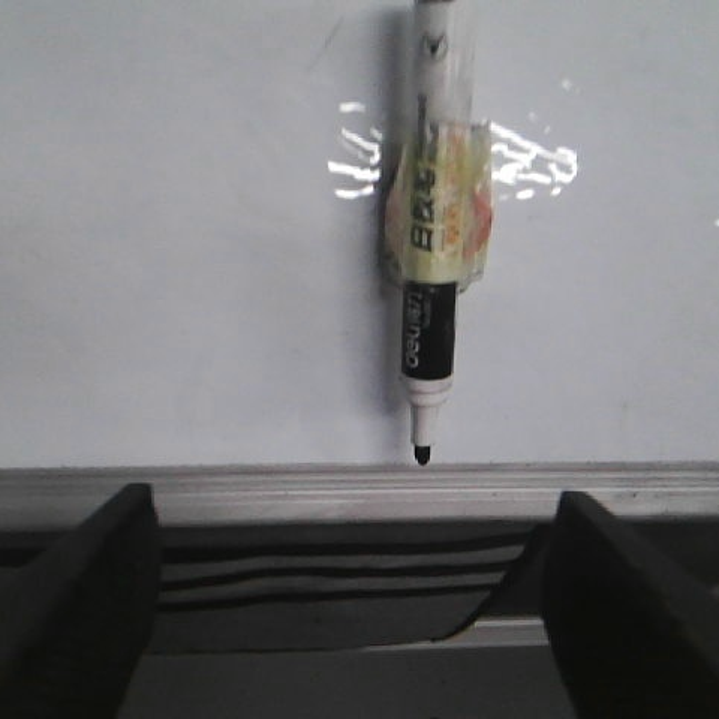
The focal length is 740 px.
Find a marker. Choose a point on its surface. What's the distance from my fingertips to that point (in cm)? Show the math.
Where the fingertips would meet: at (356, 539), depth ≈ 11.6 cm
Marker: at (442, 36), depth ≈ 16.9 cm
Forward = object depth - fingertip depth = 16.9 - 11.6 = 5.3 cm
Right of the fingertips ≈ 1.9 cm
Down from the fingertips ≈ -10.0 cm
Straight-line distance = sqrt(forward^2 + right^2 + down^2) = sqrt(5.3^2 + 1.9^2 + (-10.0)^2) = 11.5 cm
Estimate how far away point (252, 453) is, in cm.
22.6
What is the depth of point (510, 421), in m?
0.23
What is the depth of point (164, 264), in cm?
20.6
